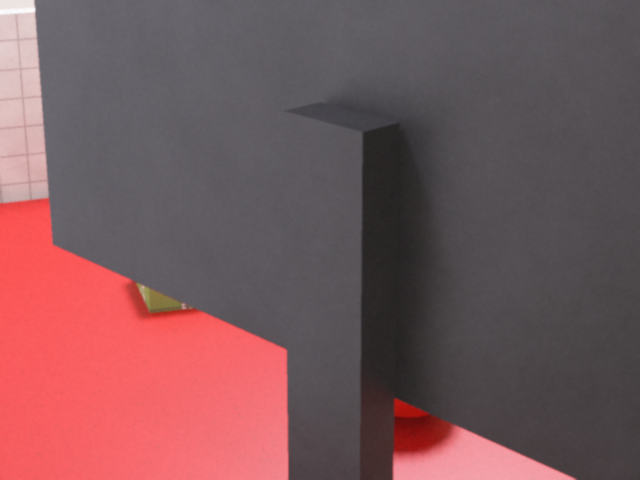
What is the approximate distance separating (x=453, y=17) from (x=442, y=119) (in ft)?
0.159

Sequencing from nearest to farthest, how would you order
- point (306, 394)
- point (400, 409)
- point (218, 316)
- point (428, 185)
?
point (428, 185), point (306, 394), point (218, 316), point (400, 409)

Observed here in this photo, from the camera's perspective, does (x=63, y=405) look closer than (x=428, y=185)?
No

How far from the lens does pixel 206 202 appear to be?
77.8 cm

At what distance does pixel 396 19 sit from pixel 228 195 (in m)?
0.172

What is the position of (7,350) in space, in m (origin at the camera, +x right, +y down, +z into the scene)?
(-0.248, 0.088, 1.075)

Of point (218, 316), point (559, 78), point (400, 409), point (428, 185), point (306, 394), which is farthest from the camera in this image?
point (400, 409)

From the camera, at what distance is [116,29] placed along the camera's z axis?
0.802 metres

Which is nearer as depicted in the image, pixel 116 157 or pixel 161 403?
pixel 116 157

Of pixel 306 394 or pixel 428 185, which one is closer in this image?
pixel 428 185

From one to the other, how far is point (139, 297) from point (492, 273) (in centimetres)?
59.9

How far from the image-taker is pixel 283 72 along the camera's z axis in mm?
702

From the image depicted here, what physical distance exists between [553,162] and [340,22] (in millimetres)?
139

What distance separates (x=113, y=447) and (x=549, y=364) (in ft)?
1.323

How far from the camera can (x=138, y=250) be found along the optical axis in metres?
0.842

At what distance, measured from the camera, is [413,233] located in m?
0.661

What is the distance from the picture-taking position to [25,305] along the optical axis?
116.2 centimetres

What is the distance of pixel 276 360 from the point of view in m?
1.056

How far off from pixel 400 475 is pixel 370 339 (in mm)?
242

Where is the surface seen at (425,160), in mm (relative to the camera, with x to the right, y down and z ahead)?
(50, -38, 643)

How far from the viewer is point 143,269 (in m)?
0.843

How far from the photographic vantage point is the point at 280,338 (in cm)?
75.8

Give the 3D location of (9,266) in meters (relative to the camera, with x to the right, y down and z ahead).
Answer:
(-0.286, 0.024, 1.249)
